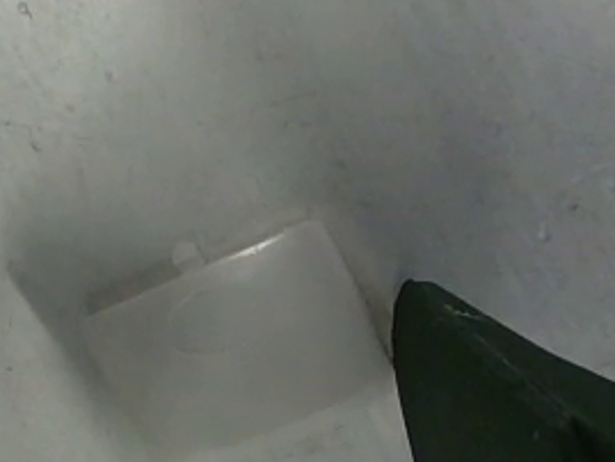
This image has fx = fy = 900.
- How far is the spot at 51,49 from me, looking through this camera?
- It's roughly 144 millimeters from the lens.
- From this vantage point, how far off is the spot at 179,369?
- I'd estimate 166 millimeters.
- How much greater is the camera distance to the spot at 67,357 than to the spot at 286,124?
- It's 23 millimeters farther away.
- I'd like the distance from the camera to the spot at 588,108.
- It's about 140 millimeters away.
